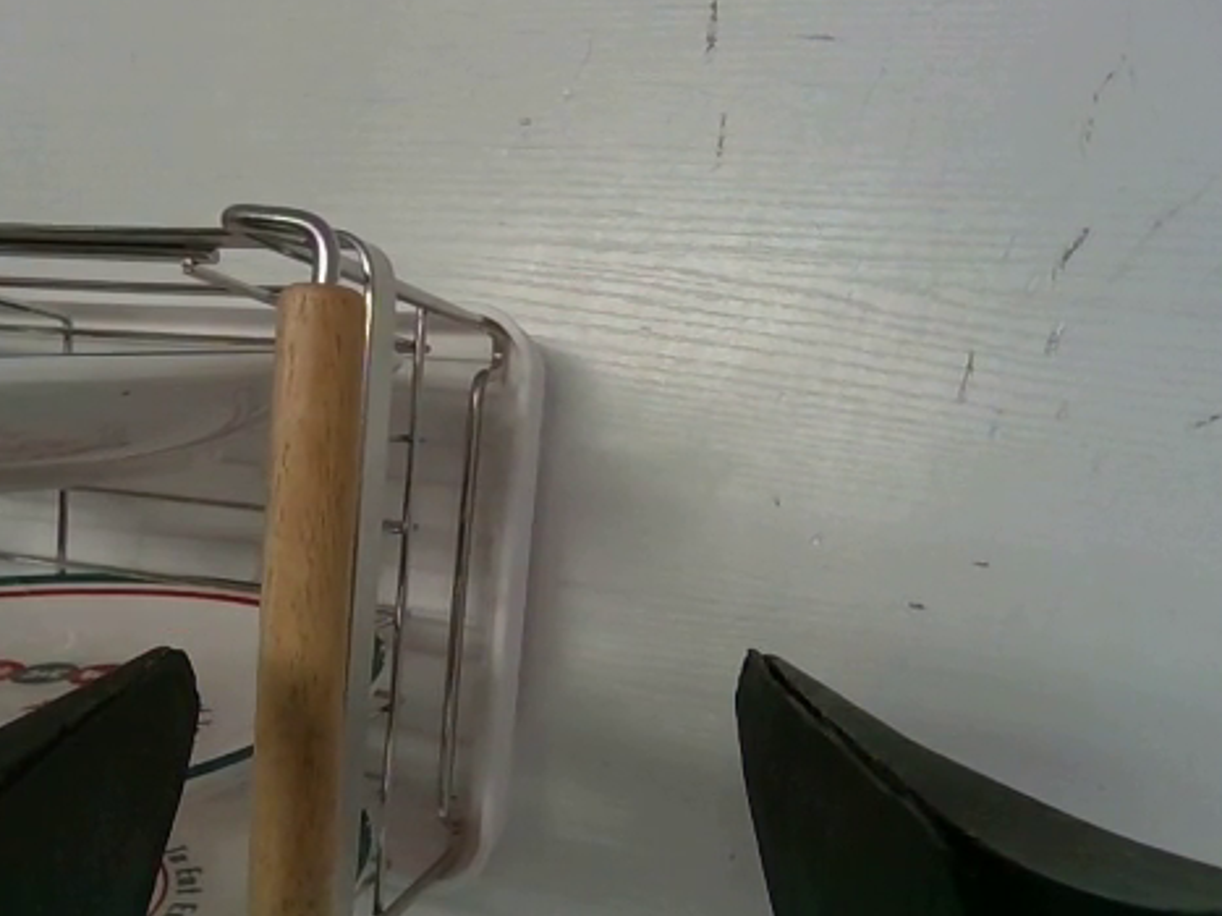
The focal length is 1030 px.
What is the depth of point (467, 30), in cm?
33.6
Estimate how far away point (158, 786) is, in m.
0.133
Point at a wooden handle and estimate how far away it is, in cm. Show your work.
Position in the image: (307, 529)
Opposite edges: (258, 704), (344, 708)
Span in pixels = sqrt((344 - 258)^2 + (708 - 704)^2) = 86 px
True span: about 1.4 cm
Distance from the camera = focal length * true span / span in pixels = 1030 * 1.4 / 86 = 16.8 cm
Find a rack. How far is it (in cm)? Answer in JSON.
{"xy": [189, 511], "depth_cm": 36.9}
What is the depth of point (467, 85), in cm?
33.7
